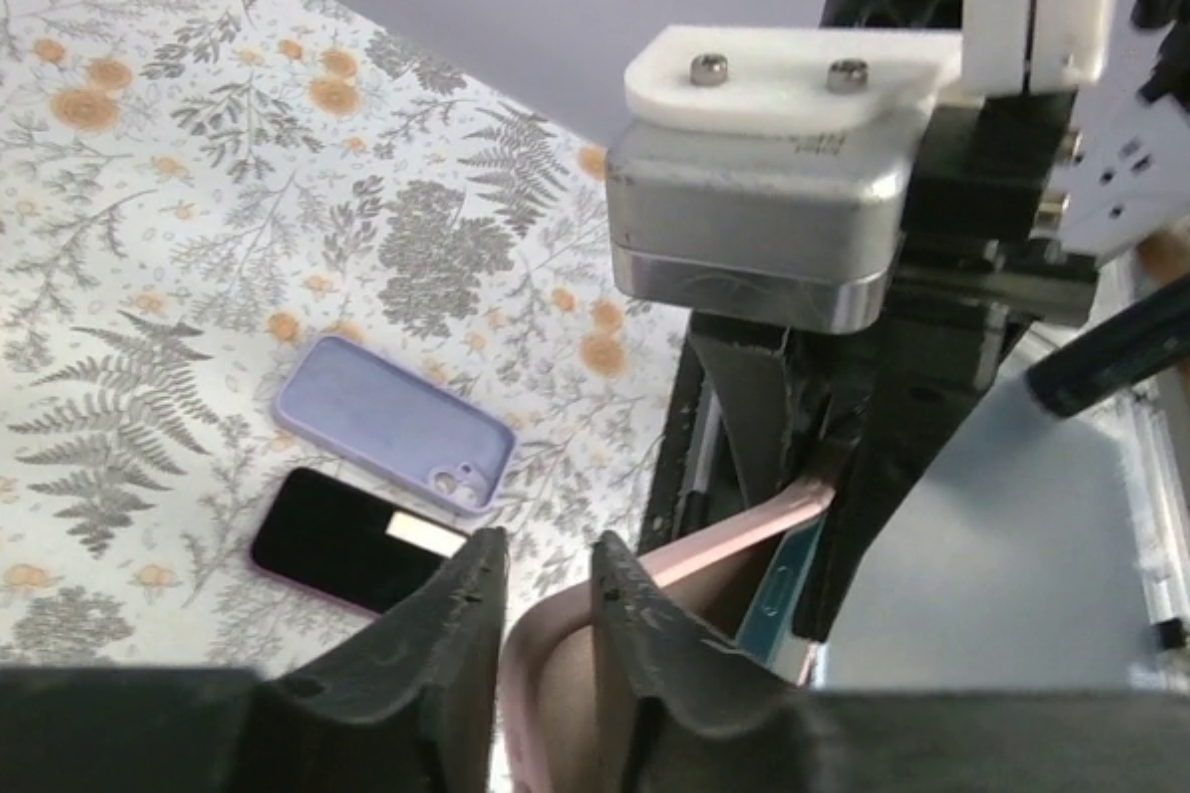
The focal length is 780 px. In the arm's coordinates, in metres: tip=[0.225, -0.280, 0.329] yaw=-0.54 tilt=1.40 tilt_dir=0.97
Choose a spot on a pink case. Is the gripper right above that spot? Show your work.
Pink case: at (736, 550)
Going straight down, the gripper lands at: (316, 767)
Error right in the picture ≈ 0.050 m
Error up in the picture ≈ 0.012 m
Picture right, in the arm's axes = (cos(yaw), sin(yaw)) = (cos(-0.54), sin(-0.54)) = (0.858, -0.514)
Picture up, in the arm's axes = (-sin(yaw), cos(yaw)) = (0.514, 0.858)
Move = error right · picture right + error up · picture up = 0.050 · (0.858, -0.514) + 0.012 · (0.514, 0.858) = (0.049, -0.015) m
New position = tip + move = (0.225, -0.280) + (0.049, -0.015) = (0.274, -0.295) m
Distance to move = √(0.049² + (-0.015)²) = 0.051 m
Lined up (within 0.02 m)? 0.051 ≥ 0.02, so no
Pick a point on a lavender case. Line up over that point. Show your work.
Lavender case: at (355, 403)
Going straight down, the gripper lands at: (316, 767)
Error right in the picture ≈ -0.011 m, after correcting for the viewing angle (in raw pixels, the point is right of the landing spot)
Error up in the picture ≈ 0.221 m
Picture right, in the arm's axes = (cos(yaw), sin(yaw)) = (cos(-0.54), sin(-0.54)) = (0.858, -0.514)
Picture up, in the arm's axes = (-sin(yaw), cos(yaw)) = (0.514, 0.858)
Move = error right · picture right + error up · picture up = -0.011 · (0.858, -0.514) + 0.221 · (0.514, 0.858) = (0.104, 0.195) m
New position = tip + move = (0.225, -0.280) + (0.104, 0.195) = (0.329, -0.085) m
Distance to move = √(0.104² + 0.195²) = 0.221 m
Already lined up (within 0.02 m)? 0.221 ≥ 0.02, so no
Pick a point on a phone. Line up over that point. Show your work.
Phone: at (327, 536)
Going straight down, the gripper lands at: (316, 767)
Error right in the picture ≈ -0.015 m
Error up in the picture ≈ 0.125 m
Picture right, in the arm's axes = (cos(yaw), sin(yaw)) = (cos(-0.54), sin(-0.54)) = (0.858, -0.514)
Picture up, in the arm's axes = (-sin(yaw), cos(yaw)) = (0.514, 0.858)
Move = error right · picture right + error up · picture up = -0.015 · (0.858, -0.514) + 0.125 · (0.514, 0.858) = (0.051, 0.115) m
New position = tip + move = (0.225, -0.280) + (0.051, 0.115) = (0.276, -0.165) m
Distance to move = √(0.051² + 0.115²) = 0.126 m
Already lined up (within 0.02 m)? 0.126 ≥ 0.02, so no
